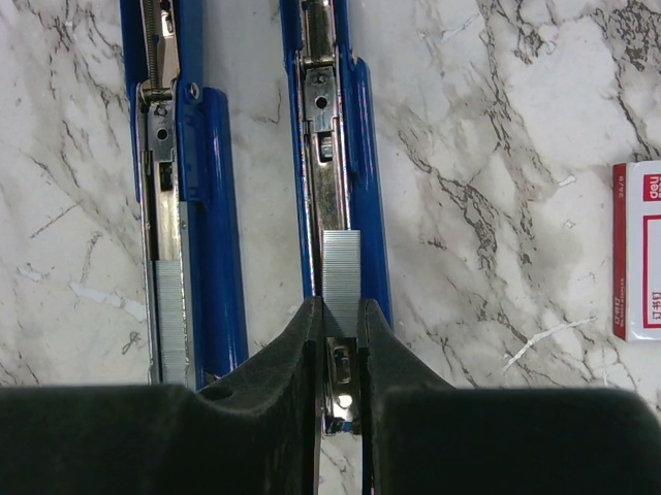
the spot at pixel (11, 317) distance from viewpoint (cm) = 22.0
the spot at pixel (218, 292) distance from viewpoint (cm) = 18.7
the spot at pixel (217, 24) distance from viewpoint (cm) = 19.0
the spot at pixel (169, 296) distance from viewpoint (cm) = 17.4
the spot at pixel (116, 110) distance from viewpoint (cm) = 20.1
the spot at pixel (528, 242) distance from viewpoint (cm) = 17.5
